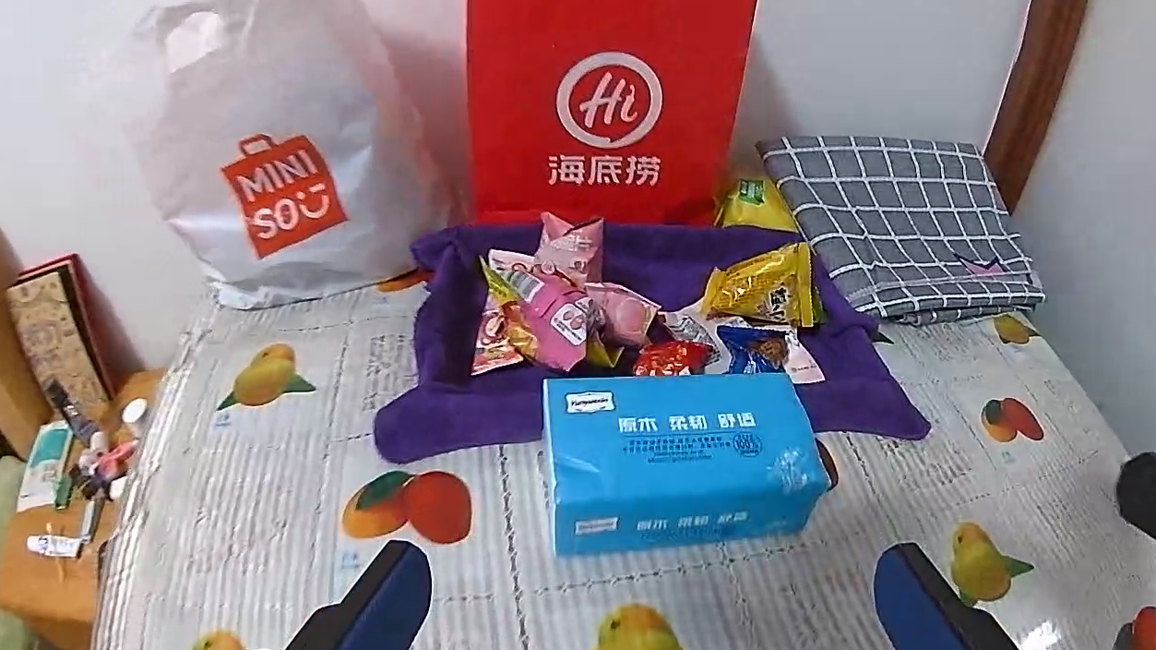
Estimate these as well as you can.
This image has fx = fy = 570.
What's the overall length of the blue box (millimetres)? Answer in JSON.
=> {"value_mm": 150}
How wide is the blue box, so I know how far to open the claw (millimetres)? Answer in JSON.
=> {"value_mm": 97}
Compute the norm of the vector from the red paper bag at pixel (603, 66) to the yellow packet at pixel (767, 287). Answer in millimetres. Answer in JSON.
=> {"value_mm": 214}
Please compute the straight-line distance between the purple cloth at pixel (455, 408) and the blue box at pixel (654, 463). Answer in millimetres. Answer in JSON.
=> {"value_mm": 131}
